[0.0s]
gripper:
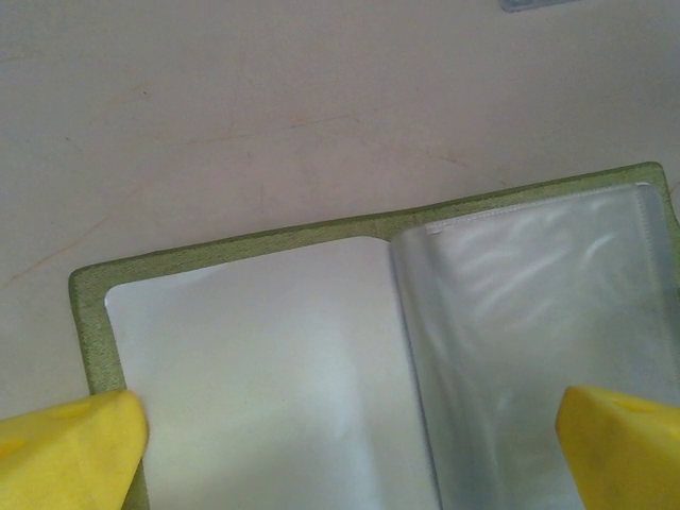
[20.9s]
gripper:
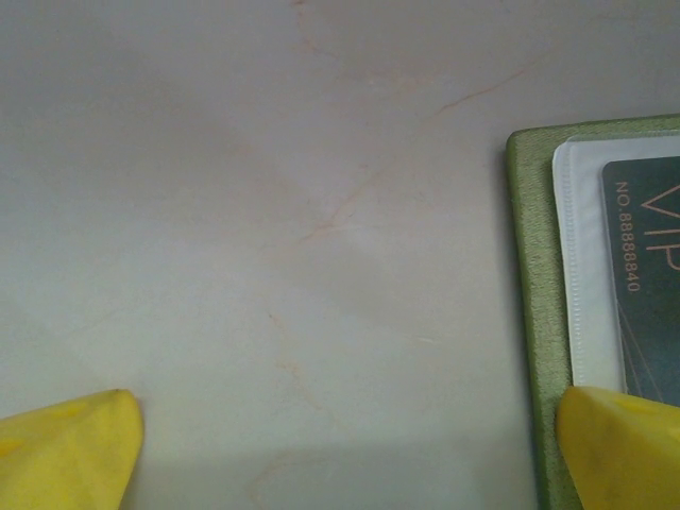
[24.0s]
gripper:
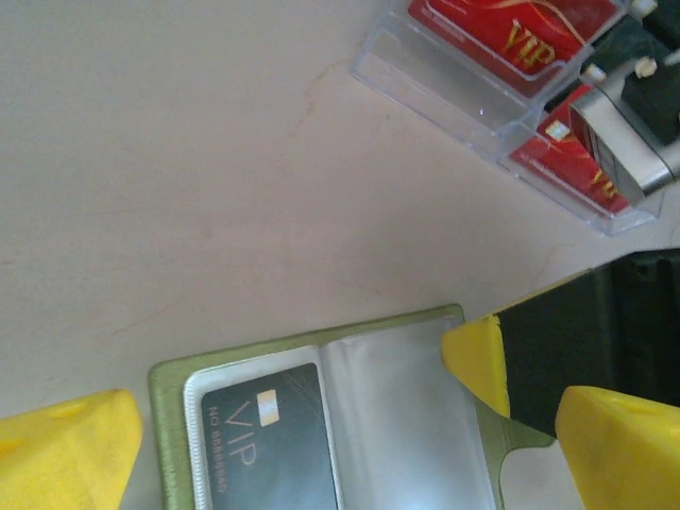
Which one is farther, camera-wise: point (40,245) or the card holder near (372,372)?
card holder near (372,372)
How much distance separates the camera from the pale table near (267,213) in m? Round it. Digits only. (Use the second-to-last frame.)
0.10
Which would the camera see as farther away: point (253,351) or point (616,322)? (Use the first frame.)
point (616,322)
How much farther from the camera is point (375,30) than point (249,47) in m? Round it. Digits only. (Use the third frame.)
0.03
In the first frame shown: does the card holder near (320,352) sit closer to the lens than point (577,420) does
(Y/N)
N
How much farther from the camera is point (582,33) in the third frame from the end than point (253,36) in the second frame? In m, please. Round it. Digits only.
0.03
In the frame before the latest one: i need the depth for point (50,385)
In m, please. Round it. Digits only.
0.09
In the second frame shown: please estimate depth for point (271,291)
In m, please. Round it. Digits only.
0.10
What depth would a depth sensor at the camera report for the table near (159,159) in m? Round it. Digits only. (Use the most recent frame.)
0.18
